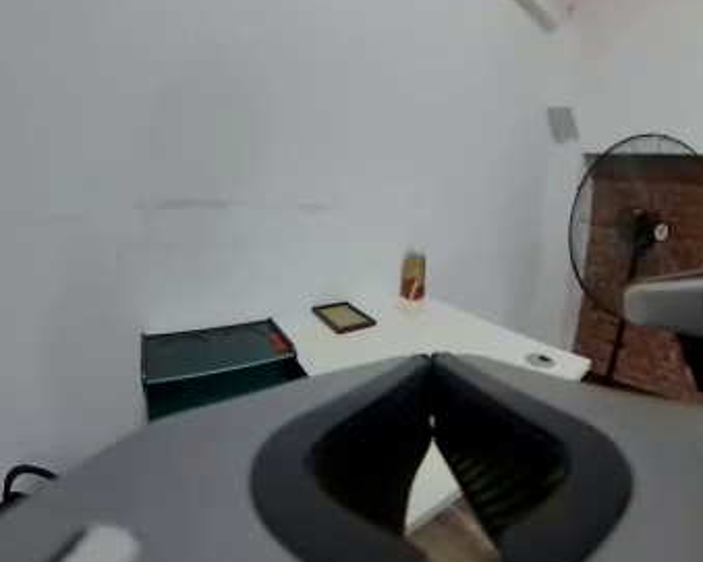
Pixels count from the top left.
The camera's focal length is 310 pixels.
(1) The surface at (627, 50) or the box at (216, 359), which one's closer?
Solution: box at (216, 359)
(2) How far back from the lens is the surface at (422, 156)? (Unit: centimeters)
Solution: 92.0
(3) Say which is nearer to the lens: the surface at (575, 318) or the surface at (295, 96).
Solution: surface at (295, 96)
(4) How far away from the viewer does the surface at (301, 152) sit? (Unit: centimeters)
Solution: 73.3
(5) Tell me the distance from the camera to the surface at (448, 13). (Unit: centimeters)
Solution: 80.0
